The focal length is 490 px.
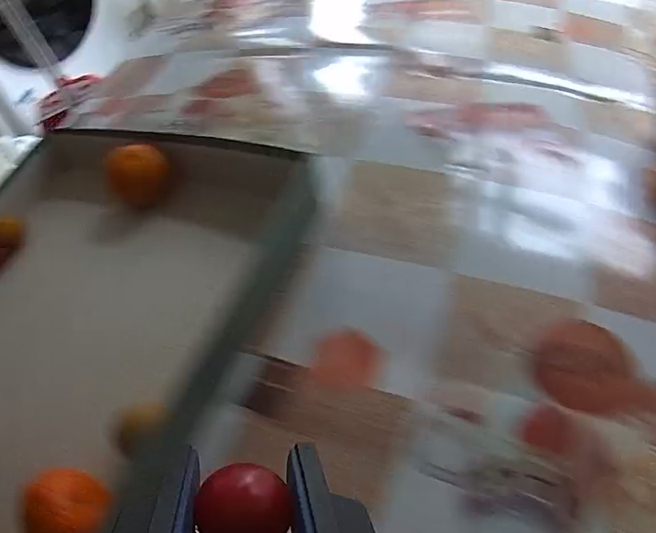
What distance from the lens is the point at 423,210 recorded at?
0.243m

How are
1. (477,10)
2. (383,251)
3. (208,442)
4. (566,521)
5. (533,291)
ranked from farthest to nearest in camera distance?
(477,10)
(383,251)
(533,291)
(208,442)
(566,521)

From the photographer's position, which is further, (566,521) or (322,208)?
(322,208)

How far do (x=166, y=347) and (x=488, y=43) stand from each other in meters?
0.311

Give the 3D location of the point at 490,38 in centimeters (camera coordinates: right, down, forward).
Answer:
(13.0, -17.8, 33.9)

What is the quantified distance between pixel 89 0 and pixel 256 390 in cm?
161.1

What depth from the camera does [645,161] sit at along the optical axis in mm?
248

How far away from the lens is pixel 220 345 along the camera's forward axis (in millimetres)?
185

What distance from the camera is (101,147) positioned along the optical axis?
287 mm

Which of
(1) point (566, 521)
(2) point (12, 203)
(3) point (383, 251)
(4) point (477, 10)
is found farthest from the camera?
(4) point (477, 10)

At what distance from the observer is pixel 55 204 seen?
0.292 metres

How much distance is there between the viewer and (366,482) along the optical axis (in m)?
0.170

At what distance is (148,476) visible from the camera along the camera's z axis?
0.517 ft

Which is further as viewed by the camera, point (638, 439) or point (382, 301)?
point (382, 301)

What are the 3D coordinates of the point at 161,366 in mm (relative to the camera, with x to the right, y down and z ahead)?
(-74, 45, 208)

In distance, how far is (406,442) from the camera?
17.7 cm

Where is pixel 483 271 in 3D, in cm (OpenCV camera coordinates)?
(7.1, 0.1, 21.8)

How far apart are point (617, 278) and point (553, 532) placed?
120 millimetres

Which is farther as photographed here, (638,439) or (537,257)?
(537,257)

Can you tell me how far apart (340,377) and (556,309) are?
0.331 feet

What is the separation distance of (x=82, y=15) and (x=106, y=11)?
125 mm

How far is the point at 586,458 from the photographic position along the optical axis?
0.162m

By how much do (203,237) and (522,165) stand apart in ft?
0.583
